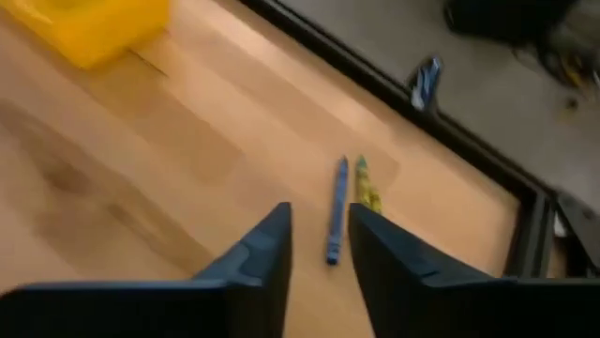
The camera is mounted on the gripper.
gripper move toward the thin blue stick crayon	right: 2 cm, then down: 7 cm, then forward: 11 cm
